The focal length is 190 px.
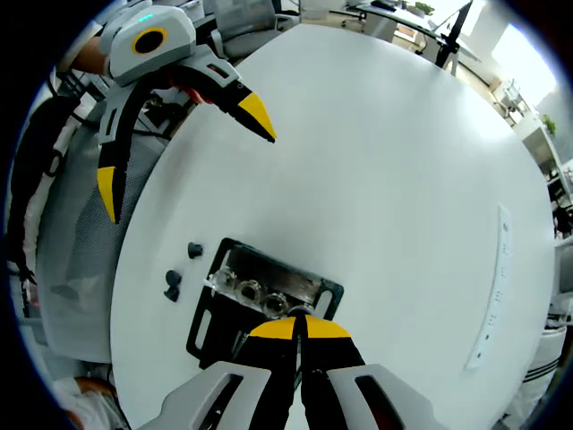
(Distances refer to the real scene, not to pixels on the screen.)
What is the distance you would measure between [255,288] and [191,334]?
0.415 feet

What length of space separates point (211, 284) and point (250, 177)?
0.429 feet

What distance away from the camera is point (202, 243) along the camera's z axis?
20.3 cm

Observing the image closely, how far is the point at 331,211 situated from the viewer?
8.11 inches

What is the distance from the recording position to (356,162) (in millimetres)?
218

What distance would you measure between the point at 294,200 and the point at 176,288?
0.17 m

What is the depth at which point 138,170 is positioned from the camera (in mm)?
224

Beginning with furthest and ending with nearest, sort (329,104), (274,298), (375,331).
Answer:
(329,104) > (375,331) > (274,298)

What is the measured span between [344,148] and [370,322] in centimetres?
21.2

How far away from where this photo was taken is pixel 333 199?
209 mm

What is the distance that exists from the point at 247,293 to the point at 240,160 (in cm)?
16.3

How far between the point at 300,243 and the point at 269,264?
5.5 centimetres

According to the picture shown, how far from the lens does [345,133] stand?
22.8 centimetres

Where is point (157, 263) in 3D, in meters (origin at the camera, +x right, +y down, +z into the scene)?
(-0.181, 0.048, 0.200)

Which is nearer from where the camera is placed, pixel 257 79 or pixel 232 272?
pixel 232 272

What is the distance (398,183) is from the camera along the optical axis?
0.21m

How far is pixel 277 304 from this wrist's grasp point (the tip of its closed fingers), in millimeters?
22

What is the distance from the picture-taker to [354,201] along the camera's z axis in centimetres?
20.8

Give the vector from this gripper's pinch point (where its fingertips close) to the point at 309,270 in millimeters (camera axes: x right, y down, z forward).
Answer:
(11, -16, 68)

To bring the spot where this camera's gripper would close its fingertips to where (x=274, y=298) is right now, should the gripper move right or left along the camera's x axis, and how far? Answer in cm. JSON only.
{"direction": "left", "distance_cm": 2.0}

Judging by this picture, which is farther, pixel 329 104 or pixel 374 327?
pixel 329 104

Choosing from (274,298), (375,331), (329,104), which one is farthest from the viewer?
(329,104)

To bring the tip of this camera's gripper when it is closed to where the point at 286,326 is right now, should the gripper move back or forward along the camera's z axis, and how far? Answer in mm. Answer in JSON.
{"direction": "back", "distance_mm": 36}

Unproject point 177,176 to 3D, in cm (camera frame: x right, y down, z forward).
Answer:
(-16.4, -7.1, 22.4)

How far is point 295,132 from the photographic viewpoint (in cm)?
23.0

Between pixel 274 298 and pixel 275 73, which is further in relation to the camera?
pixel 275 73

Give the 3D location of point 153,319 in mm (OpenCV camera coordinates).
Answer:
(-193, 126, 184)
